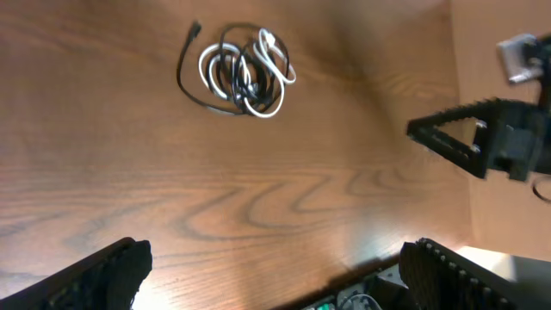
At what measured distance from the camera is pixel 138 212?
1.124 ft

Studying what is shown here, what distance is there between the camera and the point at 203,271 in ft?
1.266

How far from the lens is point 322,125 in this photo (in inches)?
20.98

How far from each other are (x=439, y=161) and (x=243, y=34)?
0.658m

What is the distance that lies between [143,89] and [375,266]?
1.837 feet

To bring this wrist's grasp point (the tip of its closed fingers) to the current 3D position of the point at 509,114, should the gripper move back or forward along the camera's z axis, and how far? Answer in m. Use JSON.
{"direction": "forward", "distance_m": 0.123}

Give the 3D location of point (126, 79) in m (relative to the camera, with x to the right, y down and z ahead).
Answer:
(-0.187, -0.093, 0.342)

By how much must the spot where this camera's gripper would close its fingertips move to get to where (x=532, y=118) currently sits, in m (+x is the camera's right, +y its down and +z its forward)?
(0.207, -0.064, 0.129)

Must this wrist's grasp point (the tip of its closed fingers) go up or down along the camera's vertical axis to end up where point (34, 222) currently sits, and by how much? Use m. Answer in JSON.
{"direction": "down", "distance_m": 0.036}

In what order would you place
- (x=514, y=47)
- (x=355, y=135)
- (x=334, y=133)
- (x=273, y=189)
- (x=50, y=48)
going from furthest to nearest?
(x=355, y=135), (x=334, y=133), (x=273, y=189), (x=50, y=48), (x=514, y=47)

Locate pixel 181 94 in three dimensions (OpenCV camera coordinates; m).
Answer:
(-0.132, -0.083, 0.381)

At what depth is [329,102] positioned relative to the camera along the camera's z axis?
1.794 feet

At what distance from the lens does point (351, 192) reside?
1.870 ft

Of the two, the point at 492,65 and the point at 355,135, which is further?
the point at 492,65

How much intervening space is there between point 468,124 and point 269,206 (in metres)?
0.298

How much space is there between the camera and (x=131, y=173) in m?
0.341

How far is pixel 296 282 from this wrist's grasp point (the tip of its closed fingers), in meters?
0.425

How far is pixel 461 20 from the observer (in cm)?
88.5

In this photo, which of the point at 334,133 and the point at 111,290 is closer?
the point at 111,290

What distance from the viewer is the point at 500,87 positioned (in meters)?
0.808

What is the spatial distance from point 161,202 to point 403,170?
1.840 ft

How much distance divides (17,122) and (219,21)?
0.281 meters

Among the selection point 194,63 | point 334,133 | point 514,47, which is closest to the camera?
point 514,47

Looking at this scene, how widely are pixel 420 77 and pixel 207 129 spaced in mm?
631

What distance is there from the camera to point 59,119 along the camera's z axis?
0.302m

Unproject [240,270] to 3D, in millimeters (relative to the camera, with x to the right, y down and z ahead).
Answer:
(-56, 173, 418)

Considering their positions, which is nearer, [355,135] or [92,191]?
[92,191]
